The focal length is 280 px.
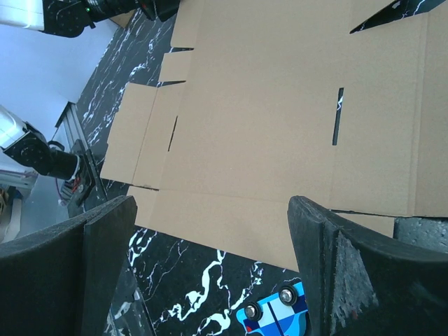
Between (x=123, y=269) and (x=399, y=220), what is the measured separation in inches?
15.07

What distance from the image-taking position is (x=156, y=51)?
553mm

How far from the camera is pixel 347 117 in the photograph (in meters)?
0.257

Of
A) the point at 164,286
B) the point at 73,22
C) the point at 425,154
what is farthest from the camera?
the point at 73,22

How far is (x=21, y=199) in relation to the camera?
899 mm

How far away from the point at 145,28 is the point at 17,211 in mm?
702

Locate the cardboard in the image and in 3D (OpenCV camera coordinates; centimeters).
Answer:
(280, 105), at (6.3, -7.4, 31.3)

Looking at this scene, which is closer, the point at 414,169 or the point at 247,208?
the point at 414,169

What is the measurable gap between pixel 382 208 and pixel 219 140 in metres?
0.208

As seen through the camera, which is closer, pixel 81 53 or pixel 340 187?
pixel 340 187

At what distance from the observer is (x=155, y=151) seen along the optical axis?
0.454 m

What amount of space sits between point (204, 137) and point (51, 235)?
30.5 cm

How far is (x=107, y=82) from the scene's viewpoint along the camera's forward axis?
689 mm

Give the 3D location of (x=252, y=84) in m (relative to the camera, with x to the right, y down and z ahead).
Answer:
(0.035, -0.110, 0.351)

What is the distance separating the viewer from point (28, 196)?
2.847ft

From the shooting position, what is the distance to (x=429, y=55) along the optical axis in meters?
0.226

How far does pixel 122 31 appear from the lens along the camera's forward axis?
28.36 inches

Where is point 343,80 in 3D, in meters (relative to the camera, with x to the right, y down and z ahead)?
(0.117, -0.089, 0.270)
